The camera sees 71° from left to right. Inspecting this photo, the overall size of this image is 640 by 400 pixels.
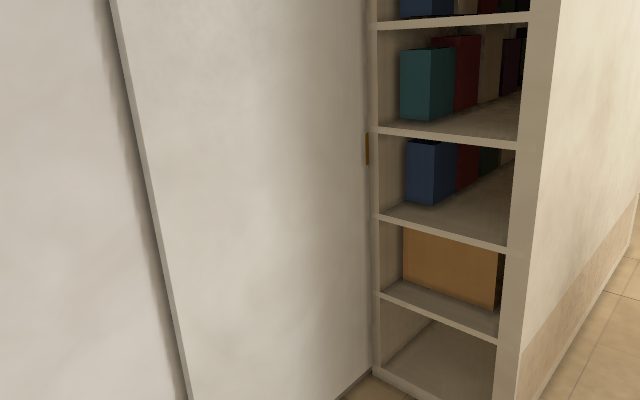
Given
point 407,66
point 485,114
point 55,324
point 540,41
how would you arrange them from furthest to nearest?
point 485,114
point 407,66
point 540,41
point 55,324

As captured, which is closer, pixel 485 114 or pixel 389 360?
pixel 485 114

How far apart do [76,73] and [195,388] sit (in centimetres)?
95.1

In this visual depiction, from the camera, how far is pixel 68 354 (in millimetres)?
1123

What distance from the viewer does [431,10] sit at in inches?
61.78

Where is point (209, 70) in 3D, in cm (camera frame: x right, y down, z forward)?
(-29.4, -34.4, 120.3)

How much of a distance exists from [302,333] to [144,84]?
42.10 inches

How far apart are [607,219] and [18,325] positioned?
2.583m

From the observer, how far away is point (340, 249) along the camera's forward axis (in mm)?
1791

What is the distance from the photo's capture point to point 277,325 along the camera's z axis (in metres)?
1.604

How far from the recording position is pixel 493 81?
206.0 centimetres

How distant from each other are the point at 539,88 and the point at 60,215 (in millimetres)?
1306

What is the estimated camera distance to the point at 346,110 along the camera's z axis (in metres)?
1.650

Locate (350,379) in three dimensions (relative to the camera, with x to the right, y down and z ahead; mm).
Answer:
(138, 810, 2040)

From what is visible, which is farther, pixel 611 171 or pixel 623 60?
pixel 611 171

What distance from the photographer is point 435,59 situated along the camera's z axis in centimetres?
165.0

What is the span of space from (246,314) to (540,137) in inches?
41.86

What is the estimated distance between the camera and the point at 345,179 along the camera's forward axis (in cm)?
172.6

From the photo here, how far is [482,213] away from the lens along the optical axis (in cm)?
179.1

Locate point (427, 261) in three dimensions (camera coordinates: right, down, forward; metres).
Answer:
(0.461, 0.264, 1.940)

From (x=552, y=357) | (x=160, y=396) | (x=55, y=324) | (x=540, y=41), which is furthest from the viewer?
(x=552, y=357)

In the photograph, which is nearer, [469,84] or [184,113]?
[184,113]

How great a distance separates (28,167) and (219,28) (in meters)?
0.574
